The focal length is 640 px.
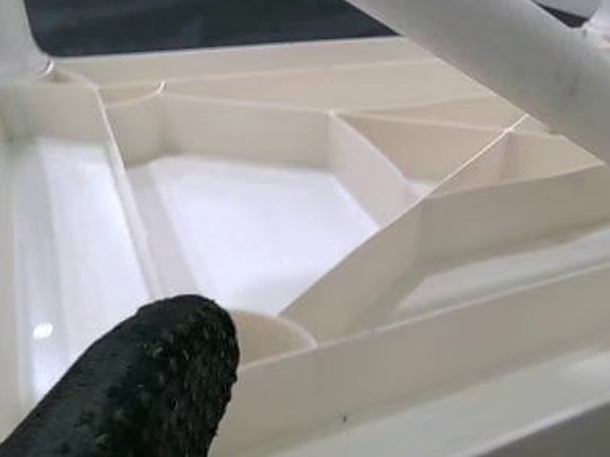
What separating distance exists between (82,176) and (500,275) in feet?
0.60

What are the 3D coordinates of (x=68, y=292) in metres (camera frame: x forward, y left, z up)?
(0.228, 0.080, -0.022)

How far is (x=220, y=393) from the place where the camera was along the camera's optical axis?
0.10m

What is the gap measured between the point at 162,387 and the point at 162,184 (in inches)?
8.60

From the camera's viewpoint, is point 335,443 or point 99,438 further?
point 335,443

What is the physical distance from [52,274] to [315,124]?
125mm

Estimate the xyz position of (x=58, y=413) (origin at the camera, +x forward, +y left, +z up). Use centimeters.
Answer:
(6.8, 2.5, -1.9)

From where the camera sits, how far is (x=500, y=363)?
172mm

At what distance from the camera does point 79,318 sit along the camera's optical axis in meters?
0.22

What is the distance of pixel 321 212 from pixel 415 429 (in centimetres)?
11.8

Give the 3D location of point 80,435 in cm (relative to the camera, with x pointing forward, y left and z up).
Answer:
(6.5, 2.2, -2.1)

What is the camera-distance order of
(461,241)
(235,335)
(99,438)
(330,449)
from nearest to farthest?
(99,438) < (235,335) < (330,449) < (461,241)

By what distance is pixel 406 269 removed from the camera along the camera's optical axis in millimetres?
216

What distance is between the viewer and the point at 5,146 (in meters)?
0.32

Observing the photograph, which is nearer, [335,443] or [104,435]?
[104,435]

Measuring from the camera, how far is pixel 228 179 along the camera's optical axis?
287 mm

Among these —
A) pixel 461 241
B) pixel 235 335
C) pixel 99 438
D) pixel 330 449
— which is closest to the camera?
pixel 99 438

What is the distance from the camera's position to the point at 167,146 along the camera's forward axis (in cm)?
31.1

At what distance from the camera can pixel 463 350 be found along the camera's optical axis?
0.17m

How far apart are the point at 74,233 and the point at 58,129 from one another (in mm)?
90

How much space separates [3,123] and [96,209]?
0.316 feet

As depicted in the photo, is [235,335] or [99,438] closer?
[99,438]

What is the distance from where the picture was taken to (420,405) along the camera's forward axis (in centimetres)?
16.8
